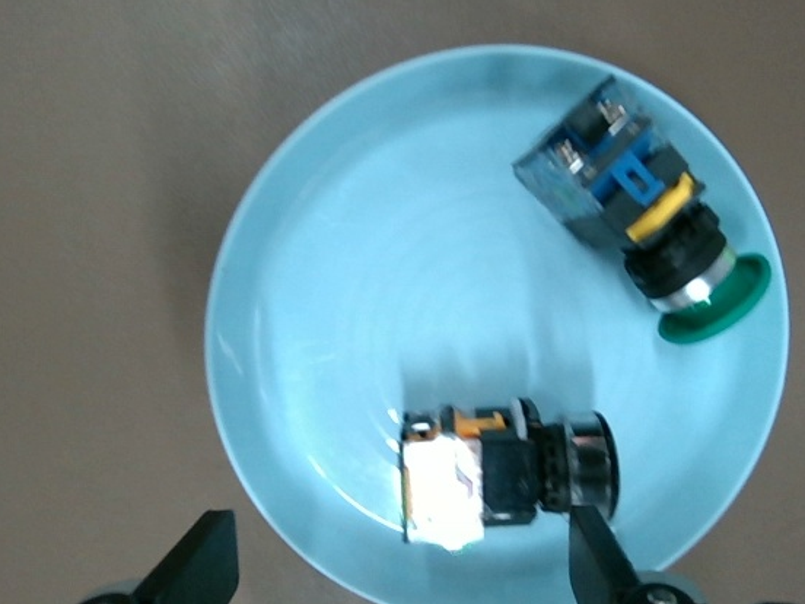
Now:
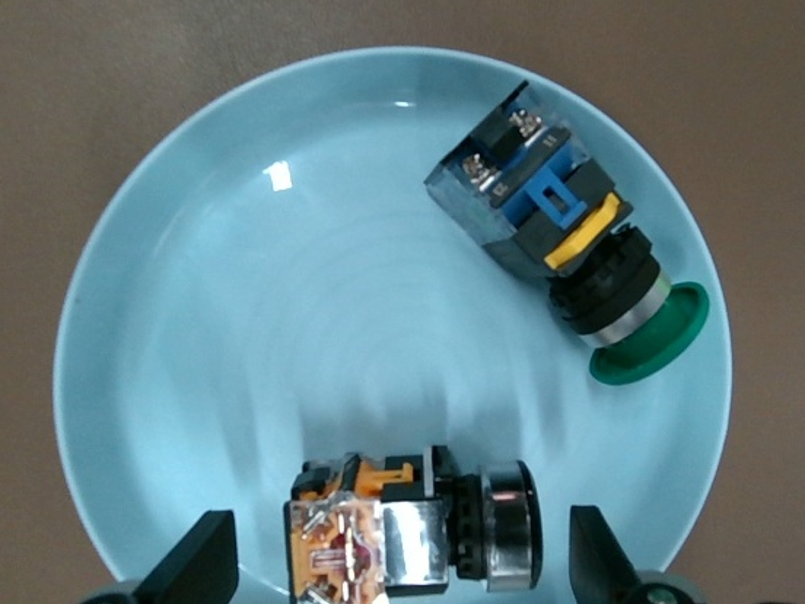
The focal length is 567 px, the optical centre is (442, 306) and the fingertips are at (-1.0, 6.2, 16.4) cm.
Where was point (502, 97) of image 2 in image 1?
[587, 88]
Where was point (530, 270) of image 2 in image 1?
[610, 243]
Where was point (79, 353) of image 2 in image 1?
[225, 315]
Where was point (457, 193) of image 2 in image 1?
[546, 174]
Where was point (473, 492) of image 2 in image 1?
[557, 437]
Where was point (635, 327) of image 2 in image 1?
[702, 294]
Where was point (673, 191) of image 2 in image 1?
[736, 170]
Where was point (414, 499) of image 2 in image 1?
[508, 442]
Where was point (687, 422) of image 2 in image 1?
[745, 381]
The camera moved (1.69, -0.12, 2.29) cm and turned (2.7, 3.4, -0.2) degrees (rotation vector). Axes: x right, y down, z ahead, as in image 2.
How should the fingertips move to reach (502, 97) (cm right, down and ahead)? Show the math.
Same point in image 1: (587, 88)
Lens distortion: small
Without the rotation = (587, 88) rotated by (-2.7, -3.4, 0.2) degrees = (550, 121)
Shift in x = 550 − 502 = 48 px
Pixels from centre = 550 − 442 = 108 px
Depth = (focal length × move right − pixels from centre × move ahead) / shift = (567 × 1.69 − 108 × 2.29) / 48 = (958.23 − 247.32) / 48 = 710.91 / 48 = 14.8 cm
Right of the camera = (x − centre x) × depth / focal length = (502 − 442) × 14.8 / 567 = 1.6 cm
Down from the camera = (y − centre y) × depth / focal length = (97 − 306) × 14.8 / 567 = -5.5 cm
From the fingertips = (right, down, depth) − fingertips = (1.6, -5.5, 14.8) − (-1.0, 6.2, 16.4) = (2.6, -11.7, -1.6) cm
Between the fingers? no
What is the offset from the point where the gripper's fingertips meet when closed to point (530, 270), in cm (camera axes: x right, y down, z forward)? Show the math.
Same point in image 1: (610, 243)
Lens distortion: small
Without the rotation = (610, 243) rotated by (-2.7, -3.4, 0.2) degrees = (574, 271)
Shift in x = 574 − 530 = 44 px
Pixels from centre = 574 − 442 = 132 px
Depth = (focal length × move right − pixels from centre × move ahead) / shift = (567 × 1.69 − 132 × 2.29) / 44 = (958.23 − 302.28) / 44 = 655.95 / 44 = 14.9 cm
Right of the camera = (x − centre x) × depth / focal length = (530 − 442) × 14.9 / 567 = 2.3 cm
Down from the camera = (y − centre y) × depth / focal length = (270 − 306) × 14.9 / 567 = -0.9 cm
From the fingertips = (right, down, depth) − fingertips = (2.3, -0.9, 14.9) − (-1.0, 6.2, 16.4) = (3.3, -7.1, -1.5) cm
Between the fingers? no
